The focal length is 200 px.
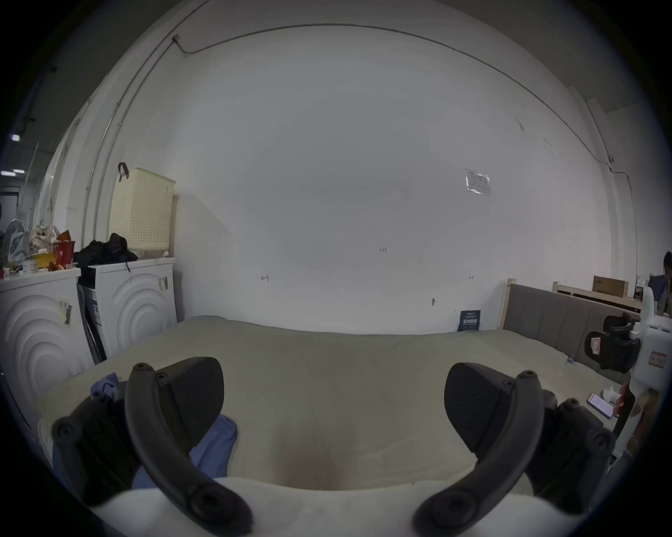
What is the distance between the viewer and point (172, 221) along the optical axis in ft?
3.356

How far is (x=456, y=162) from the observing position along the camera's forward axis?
1006 mm

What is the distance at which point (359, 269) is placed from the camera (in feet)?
3.468

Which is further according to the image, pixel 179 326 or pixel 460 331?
pixel 460 331

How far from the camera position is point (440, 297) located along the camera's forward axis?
1.077 metres

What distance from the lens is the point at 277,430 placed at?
1.150ft

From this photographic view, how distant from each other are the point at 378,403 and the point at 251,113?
1.634 meters

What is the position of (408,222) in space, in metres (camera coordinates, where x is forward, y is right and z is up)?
(1.039, 0.403, 0.261)

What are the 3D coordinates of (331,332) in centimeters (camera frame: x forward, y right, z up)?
(105.3, -2.5, -34.7)

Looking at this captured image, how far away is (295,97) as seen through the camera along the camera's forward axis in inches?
37.31

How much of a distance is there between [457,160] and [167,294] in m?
1.971

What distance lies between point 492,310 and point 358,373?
110.8cm

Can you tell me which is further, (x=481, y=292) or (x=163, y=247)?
(x=481, y=292)

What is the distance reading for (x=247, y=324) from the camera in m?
1.016

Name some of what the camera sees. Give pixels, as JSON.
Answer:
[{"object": "cream basket", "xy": [141, 210]}]

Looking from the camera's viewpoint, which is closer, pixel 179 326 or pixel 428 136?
pixel 179 326

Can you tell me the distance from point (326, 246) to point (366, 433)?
864mm

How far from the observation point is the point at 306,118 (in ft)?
3.175
